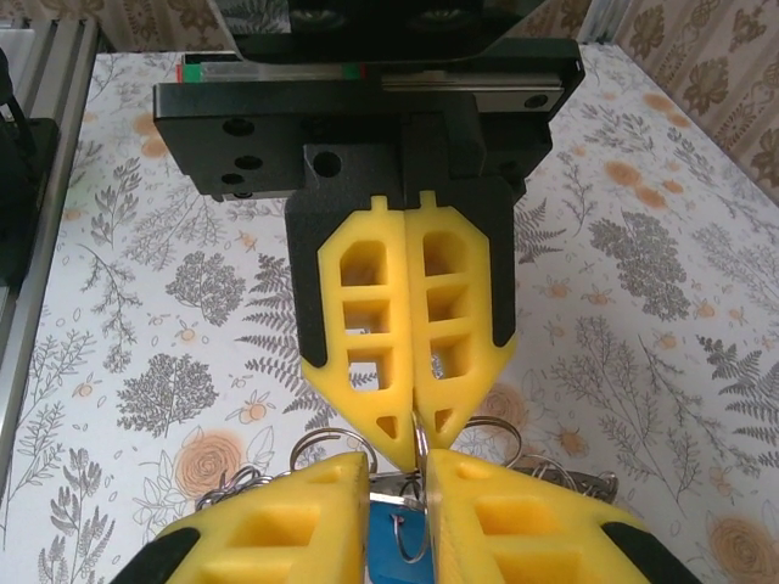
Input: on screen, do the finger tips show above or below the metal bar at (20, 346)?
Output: Below.
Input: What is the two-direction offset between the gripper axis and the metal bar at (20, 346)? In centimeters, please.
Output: Left by 25.9cm, down by 10.0cm.
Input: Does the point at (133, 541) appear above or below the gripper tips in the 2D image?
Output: Below.
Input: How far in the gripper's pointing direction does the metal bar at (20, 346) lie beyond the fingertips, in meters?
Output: Approximately 0.212m.
